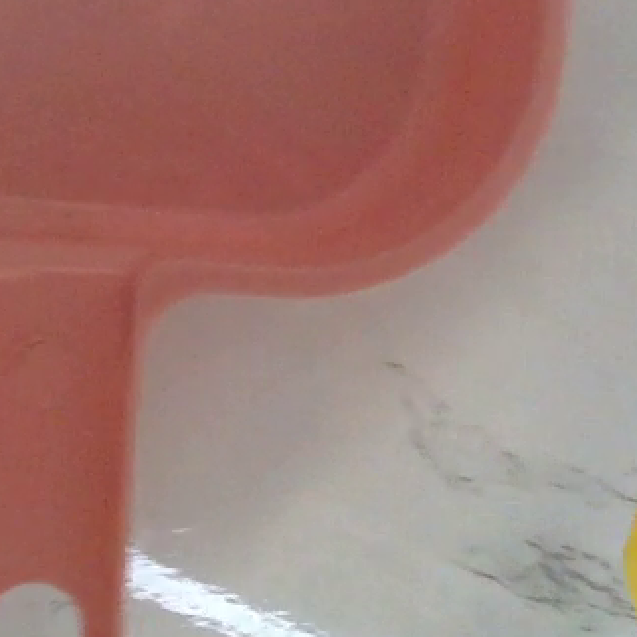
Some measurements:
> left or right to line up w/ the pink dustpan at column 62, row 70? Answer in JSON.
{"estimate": "left"}
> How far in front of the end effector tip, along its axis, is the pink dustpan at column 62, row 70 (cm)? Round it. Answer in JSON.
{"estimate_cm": 6}
